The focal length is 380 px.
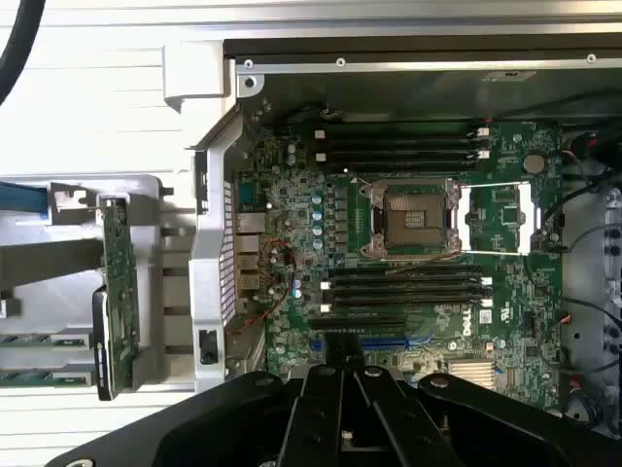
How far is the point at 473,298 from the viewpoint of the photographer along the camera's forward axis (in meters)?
0.359

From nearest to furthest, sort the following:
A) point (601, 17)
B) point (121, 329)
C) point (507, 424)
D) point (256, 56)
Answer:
1. point (507, 424)
2. point (256, 56)
3. point (121, 329)
4. point (601, 17)

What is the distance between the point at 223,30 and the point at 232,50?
20.0 cm

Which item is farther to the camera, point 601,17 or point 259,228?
point 601,17

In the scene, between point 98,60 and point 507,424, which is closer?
point 507,424

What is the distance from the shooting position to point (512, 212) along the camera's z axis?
1.197 feet

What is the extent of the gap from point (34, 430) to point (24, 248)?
22.6cm

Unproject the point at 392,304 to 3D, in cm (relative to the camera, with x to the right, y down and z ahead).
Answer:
(7.7, 6.3, 36.3)

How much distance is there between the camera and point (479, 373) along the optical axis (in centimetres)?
36.2

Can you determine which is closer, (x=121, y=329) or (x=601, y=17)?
(x=121, y=329)

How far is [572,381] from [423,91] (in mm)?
315

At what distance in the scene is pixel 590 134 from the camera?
337 millimetres

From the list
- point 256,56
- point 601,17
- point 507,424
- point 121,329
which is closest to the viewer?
point 507,424

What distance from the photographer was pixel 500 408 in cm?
9.0

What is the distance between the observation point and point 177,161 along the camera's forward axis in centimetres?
37.7

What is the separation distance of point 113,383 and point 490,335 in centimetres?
34.0

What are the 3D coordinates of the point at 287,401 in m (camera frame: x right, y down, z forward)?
(-0.006, 0.043, 0.100)

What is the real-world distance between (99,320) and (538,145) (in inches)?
16.49

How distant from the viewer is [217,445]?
88 millimetres

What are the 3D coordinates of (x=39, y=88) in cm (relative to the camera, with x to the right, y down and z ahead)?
(-26.8, -14.8, 37.3)

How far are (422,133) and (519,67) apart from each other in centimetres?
14.8

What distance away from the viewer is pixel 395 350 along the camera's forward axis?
36.9 cm

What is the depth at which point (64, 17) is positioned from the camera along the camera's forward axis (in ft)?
1.217
